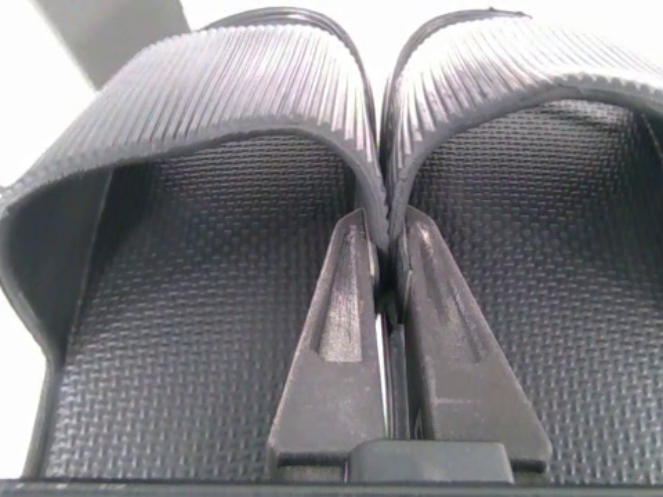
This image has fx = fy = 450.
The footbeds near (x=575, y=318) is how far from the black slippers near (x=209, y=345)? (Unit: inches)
4.7 in

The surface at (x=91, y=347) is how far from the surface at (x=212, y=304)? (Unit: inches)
1.6 in

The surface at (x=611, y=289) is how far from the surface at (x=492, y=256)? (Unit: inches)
1.6 in

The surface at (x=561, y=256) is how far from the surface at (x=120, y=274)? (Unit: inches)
6.0 in

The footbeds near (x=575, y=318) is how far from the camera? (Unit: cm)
14.1 cm

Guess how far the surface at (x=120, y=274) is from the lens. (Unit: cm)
16.0 cm

